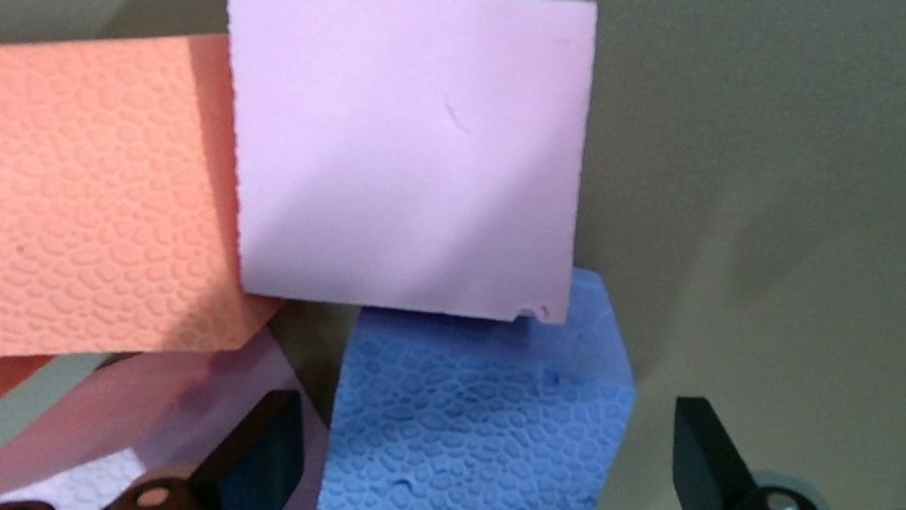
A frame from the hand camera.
Query: Figure out the distance from the fingertips to the blue block at (x=479, y=438). Reply in plain English.
Result: The fingertips are 3.6 centimetres from the blue block at (x=479, y=438).
